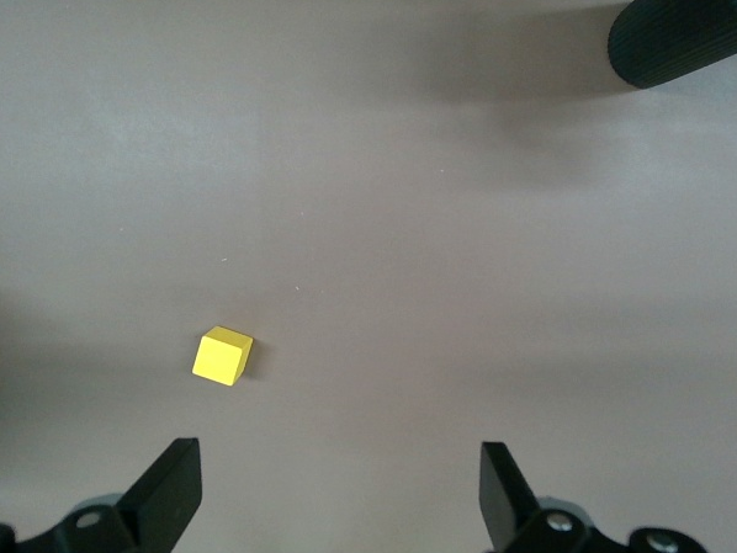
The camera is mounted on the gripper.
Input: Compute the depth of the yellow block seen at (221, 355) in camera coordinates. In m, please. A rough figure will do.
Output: About 0.56 m
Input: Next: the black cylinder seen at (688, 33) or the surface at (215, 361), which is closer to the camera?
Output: The black cylinder seen at (688, 33)
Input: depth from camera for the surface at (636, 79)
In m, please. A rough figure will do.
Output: About 0.52 m
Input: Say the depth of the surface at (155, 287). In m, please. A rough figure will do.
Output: About 0.60 m
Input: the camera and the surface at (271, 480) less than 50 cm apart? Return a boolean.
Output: False
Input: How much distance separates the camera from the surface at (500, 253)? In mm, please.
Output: About 577 mm
